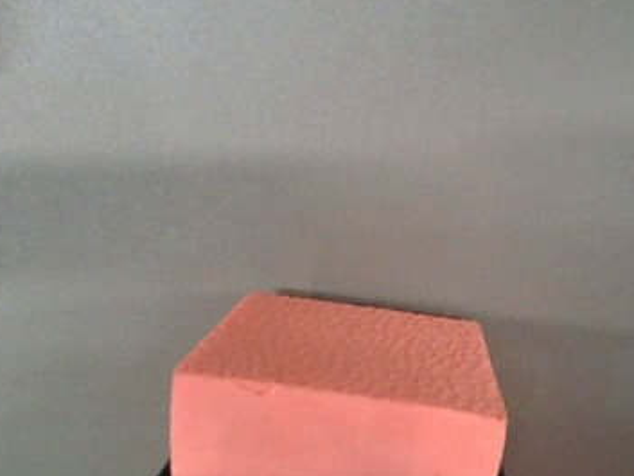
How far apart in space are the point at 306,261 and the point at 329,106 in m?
0.041

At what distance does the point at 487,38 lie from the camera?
6.32 inches

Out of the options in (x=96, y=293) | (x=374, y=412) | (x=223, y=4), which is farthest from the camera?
(x=96, y=293)

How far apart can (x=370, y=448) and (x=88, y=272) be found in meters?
0.108

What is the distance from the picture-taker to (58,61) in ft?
0.596

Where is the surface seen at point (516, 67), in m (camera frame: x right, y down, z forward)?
(0.047, -0.041, 0.161)

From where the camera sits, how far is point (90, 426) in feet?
0.692

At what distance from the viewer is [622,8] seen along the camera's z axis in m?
0.153

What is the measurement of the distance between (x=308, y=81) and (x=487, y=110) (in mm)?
44

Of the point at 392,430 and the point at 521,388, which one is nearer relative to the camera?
the point at 392,430

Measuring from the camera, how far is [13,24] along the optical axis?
18.1 cm

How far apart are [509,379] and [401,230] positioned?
50 mm

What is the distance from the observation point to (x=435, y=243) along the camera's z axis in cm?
17.6

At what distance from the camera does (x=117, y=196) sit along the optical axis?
0.189 meters

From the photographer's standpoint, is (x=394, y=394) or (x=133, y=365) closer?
(x=394, y=394)

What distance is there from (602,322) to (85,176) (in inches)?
5.53

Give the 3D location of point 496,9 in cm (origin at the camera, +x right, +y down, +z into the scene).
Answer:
(4.2, -5.3, 15.9)

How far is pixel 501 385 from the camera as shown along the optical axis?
184 mm

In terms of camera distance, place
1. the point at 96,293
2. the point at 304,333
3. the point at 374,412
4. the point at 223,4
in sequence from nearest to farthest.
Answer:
the point at 374,412 → the point at 304,333 → the point at 223,4 → the point at 96,293

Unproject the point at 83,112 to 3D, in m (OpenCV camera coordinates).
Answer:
(-0.059, -0.032, 0.184)

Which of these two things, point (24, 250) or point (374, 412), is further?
point (24, 250)

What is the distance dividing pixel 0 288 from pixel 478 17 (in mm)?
149

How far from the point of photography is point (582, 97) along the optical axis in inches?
6.30
